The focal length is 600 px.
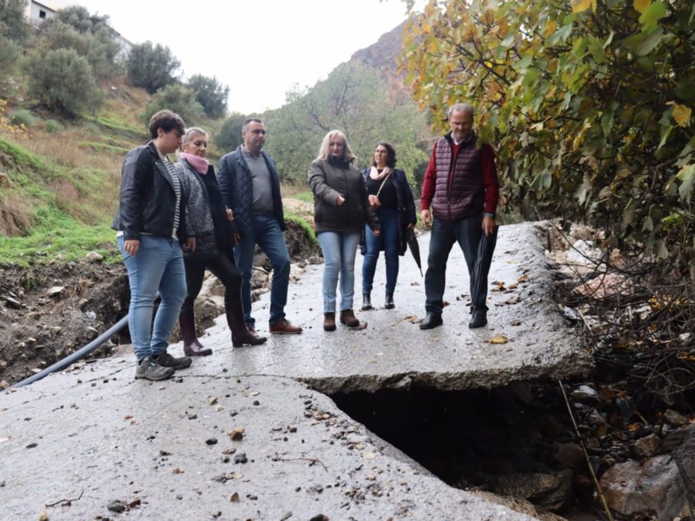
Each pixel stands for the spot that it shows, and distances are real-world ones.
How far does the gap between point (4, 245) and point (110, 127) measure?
19.1 metres

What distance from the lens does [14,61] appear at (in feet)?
80.7

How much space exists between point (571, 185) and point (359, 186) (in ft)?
7.86

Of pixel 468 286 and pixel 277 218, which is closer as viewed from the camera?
pixel 277 218

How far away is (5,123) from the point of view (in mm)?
17891

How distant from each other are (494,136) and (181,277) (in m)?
2.97

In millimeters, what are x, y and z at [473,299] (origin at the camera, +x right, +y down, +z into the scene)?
(1228, 377, 5842)

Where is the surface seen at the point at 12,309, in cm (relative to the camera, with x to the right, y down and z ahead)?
(-421, 61, 774)

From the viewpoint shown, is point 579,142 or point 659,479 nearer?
point 579,142

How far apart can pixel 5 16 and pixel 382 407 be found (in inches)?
1260

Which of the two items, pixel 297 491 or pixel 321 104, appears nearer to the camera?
pixel 297 491

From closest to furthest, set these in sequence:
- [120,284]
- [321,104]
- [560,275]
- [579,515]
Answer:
[579,515], [560,275], [120,284], [321,104]

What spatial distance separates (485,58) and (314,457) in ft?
10.1

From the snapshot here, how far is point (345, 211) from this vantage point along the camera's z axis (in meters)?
6.00

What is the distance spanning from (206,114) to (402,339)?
36145 mm

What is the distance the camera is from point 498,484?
453 centimetres

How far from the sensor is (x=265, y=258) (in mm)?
12672

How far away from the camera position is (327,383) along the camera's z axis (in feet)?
15.1

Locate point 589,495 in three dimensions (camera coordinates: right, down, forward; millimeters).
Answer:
(1828, 1781, 4519)

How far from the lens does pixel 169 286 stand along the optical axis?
512cm

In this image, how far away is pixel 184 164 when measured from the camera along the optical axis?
5471 mm

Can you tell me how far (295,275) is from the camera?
1194 cm

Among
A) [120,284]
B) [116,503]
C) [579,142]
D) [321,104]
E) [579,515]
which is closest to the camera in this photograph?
[116,503]
